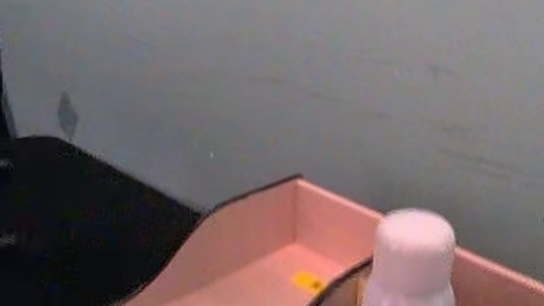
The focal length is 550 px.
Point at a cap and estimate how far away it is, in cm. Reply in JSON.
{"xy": [414, 242], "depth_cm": 23.3}
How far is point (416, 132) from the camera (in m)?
0.429
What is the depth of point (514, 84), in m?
0.365
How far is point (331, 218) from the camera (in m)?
0.399
